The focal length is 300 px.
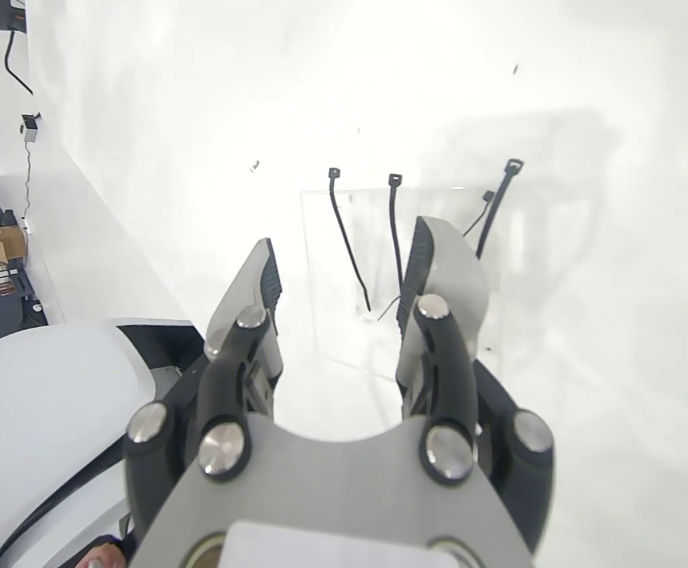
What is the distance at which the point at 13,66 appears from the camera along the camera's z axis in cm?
205.5

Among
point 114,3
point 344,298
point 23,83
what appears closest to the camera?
point 344,298

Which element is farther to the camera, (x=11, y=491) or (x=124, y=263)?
(x=124, y=263)

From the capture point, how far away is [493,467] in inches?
2.77

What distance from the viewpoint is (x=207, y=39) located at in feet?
0.64

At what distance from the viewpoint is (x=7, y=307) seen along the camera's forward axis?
3.49 meters

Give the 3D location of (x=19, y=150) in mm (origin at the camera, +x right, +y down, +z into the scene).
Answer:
(-3050, -1258, 2566)

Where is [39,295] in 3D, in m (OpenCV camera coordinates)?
(-3.779, 0.112, 3.668)

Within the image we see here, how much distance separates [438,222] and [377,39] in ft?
0.36

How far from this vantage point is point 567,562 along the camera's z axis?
7.03 inches

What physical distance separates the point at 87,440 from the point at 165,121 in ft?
1.08

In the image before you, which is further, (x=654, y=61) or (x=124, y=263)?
(x=124, y=263)

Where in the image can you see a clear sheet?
(325, 316)

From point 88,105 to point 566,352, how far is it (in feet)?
1.64

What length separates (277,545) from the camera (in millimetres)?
52

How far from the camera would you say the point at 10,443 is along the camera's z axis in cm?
28.6

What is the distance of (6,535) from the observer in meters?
0.27

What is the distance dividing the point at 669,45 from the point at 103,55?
43.4cm
